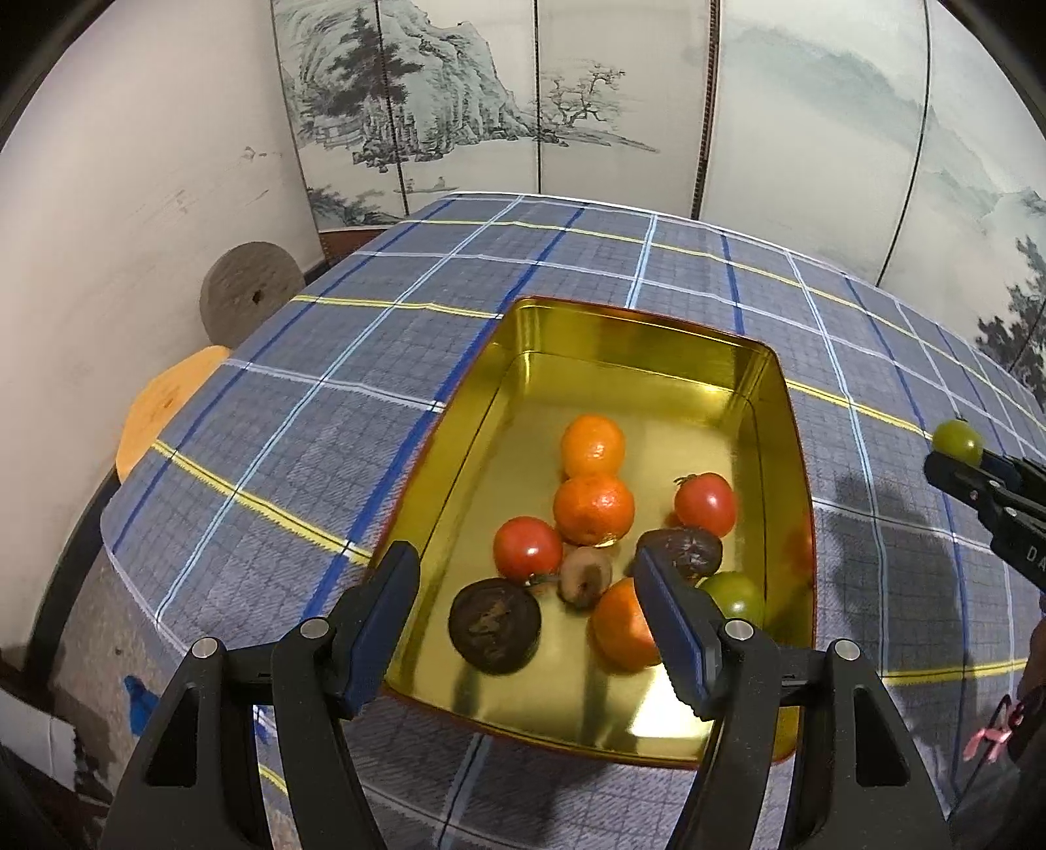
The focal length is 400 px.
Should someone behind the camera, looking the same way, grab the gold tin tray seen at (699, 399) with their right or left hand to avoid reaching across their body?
right
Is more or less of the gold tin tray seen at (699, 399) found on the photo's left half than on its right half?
less
